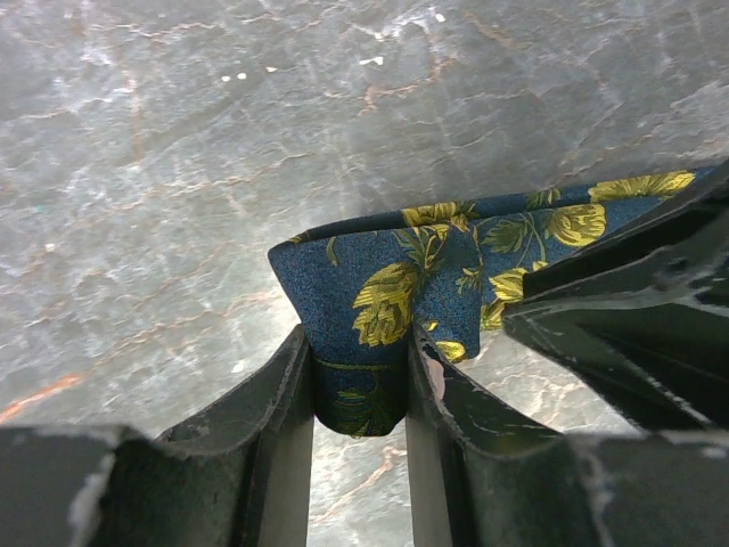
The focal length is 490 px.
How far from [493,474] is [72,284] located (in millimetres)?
242

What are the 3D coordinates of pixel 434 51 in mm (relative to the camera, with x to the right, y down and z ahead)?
(30, -95, 211)

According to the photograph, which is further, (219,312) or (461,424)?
(219,312)

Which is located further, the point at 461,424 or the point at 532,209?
the point at 532,209

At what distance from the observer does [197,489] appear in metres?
0.046

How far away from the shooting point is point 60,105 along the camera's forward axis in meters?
0.226

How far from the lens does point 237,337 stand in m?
0.229

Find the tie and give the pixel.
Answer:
(411, 279)

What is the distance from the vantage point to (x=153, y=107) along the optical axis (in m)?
0.223

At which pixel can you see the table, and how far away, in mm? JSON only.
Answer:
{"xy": [104, 171], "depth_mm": 227}

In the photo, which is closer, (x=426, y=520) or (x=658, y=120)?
(x=426, y=520)

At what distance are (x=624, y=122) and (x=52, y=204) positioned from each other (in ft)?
0.854

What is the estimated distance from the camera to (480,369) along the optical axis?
0.728 feet

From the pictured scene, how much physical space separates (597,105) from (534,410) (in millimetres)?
136

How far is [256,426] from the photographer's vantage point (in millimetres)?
75

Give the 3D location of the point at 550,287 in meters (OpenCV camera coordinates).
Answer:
(0.063, 0.005, 0.167)

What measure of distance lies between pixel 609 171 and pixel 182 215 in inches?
7.49

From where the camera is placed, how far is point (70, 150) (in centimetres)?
22.8

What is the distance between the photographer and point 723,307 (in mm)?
95
